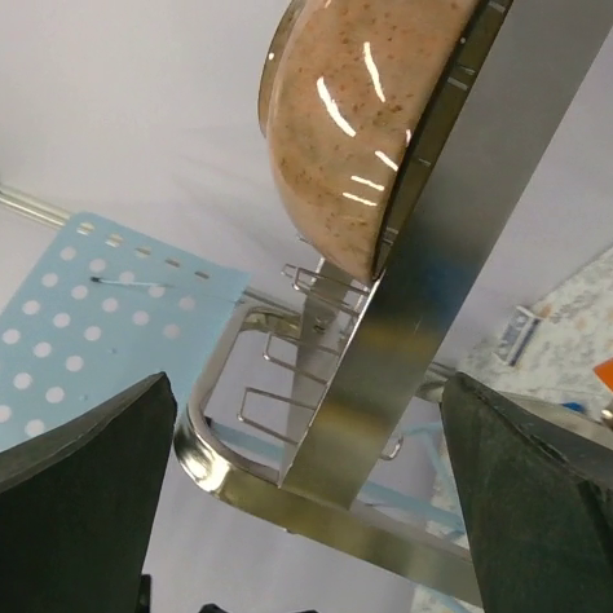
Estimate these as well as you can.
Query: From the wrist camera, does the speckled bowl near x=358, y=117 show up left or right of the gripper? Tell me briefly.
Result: Should be right.
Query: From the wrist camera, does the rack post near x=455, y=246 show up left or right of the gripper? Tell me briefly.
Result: Should be right.
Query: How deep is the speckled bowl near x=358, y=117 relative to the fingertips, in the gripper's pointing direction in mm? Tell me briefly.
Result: Looks like 56 mm.
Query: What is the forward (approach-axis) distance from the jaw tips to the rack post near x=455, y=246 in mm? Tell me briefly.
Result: 53 mm or so.
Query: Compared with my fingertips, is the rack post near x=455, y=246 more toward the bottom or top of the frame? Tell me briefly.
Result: The rack post near x=455, y=246 is nearer the top of the frame than the fingertips.
